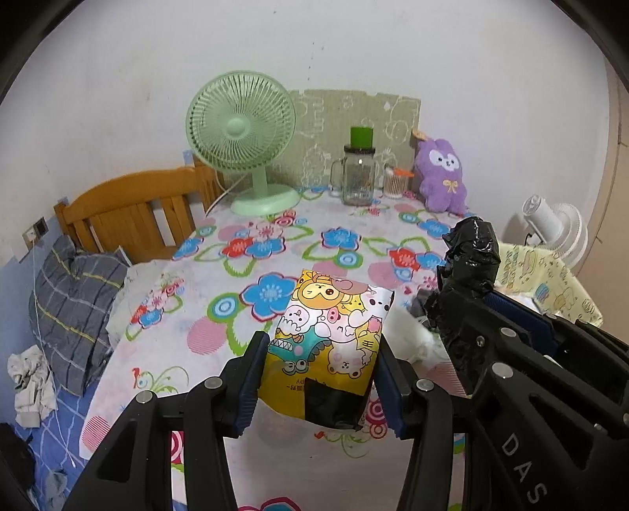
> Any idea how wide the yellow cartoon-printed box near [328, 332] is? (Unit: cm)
From the image, the width of the yellow cartoon-printed box near [328, 332] is estimated at 5 cm.
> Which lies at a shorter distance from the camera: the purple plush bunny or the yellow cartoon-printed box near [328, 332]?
From the camera's viewpoint, the closer of the purple plush bunny and the yellow cartoon-printed box near [328, 332] is the yellow cartoon-printed box.
